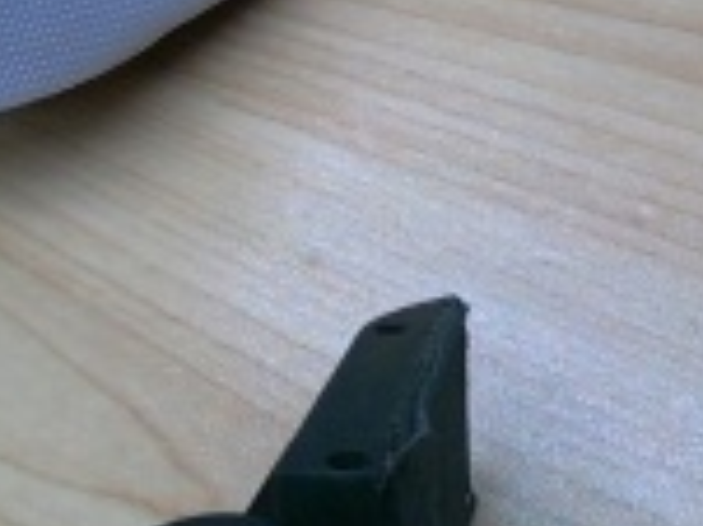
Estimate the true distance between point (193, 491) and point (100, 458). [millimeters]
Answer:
12 mm.
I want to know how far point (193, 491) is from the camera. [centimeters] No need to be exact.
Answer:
11 cm.
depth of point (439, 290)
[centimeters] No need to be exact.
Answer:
12 cm.
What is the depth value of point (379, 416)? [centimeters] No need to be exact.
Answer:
7 cm.
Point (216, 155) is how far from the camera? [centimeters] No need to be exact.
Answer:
14 cm.
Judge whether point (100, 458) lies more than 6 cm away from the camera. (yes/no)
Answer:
Yes.
